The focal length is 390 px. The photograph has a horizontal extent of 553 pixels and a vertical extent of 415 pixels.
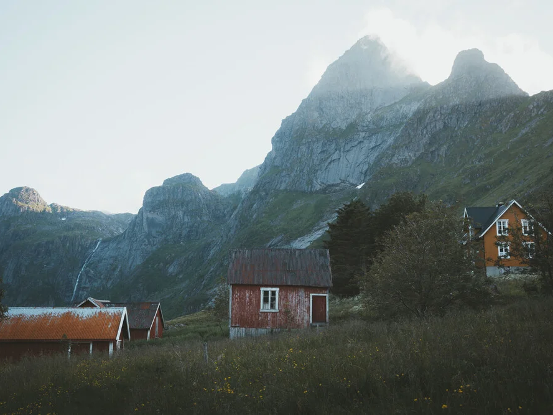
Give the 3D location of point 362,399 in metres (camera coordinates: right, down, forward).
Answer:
(1.69, 3.77, 7.66)

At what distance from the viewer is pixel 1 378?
13034 millimetres

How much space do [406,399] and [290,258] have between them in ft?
77.2

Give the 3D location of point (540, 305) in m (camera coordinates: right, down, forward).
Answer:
(8.95, 3.31, 13.23)

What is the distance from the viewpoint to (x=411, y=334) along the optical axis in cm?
1162

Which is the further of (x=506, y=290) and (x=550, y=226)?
(x=506, y=290)

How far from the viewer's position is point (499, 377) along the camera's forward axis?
730cm

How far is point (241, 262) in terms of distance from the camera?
3024 cm

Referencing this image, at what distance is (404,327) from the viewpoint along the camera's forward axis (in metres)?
12.8

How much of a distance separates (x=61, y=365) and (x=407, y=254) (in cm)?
1470

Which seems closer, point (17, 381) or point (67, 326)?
point (17, 381)

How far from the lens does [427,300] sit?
1756 cm

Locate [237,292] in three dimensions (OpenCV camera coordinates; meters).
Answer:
(-2.86, 6.34, 29.09)

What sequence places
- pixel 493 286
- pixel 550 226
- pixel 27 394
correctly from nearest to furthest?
1. pixel 27 394
2. pixel 550 226
3. pixel 493 286

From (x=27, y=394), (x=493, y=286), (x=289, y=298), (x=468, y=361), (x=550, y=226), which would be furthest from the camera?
(x=289, y=298)

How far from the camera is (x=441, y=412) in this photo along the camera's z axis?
6553 millimetres

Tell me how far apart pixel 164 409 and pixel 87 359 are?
9.05m

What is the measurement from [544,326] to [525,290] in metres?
12.7

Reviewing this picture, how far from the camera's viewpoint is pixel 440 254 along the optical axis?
58.7 ft

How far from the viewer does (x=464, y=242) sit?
20.0m

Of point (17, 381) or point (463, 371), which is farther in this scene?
point (17, 381)

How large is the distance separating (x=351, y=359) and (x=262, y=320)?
19.7 metres

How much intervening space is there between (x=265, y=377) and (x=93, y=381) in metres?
5.42
